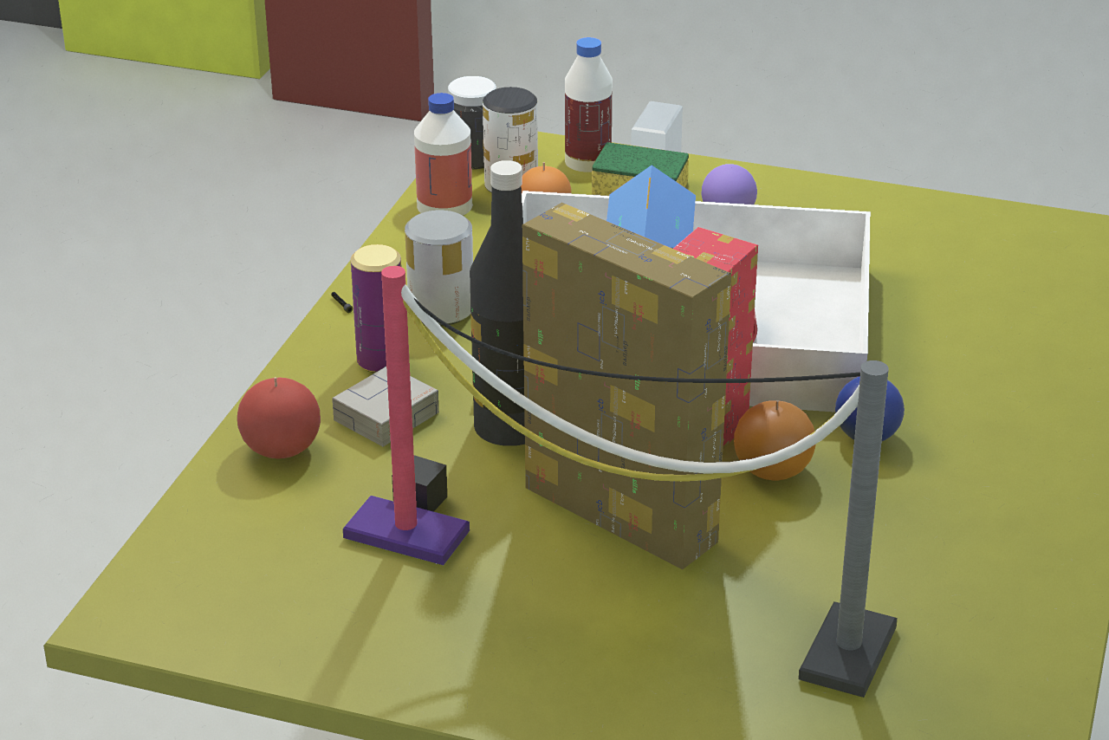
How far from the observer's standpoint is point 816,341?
2380mm

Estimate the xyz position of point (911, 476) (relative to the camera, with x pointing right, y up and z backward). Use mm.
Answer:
(358, -106, -2177)

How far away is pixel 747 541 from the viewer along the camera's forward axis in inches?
82.25

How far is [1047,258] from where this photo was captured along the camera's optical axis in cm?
253.5

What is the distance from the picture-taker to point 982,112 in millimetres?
4619

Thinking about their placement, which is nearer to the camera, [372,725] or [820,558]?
[372,725]

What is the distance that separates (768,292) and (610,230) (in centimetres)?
52.2

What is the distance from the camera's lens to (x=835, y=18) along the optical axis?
5022 mm

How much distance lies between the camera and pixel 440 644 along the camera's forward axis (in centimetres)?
196.4

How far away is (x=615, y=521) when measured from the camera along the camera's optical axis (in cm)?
208.8

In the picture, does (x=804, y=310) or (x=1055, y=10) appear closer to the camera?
(x=804, y=310)

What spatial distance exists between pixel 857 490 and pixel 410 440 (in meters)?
0.436

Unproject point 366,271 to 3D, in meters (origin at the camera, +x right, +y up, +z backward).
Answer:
(-0.196, 0.102, -2.262)

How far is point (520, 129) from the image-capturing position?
2608 mm

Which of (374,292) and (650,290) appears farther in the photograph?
(374,292)

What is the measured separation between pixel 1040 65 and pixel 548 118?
3.676ft

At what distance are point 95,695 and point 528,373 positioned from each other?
4.178 feet

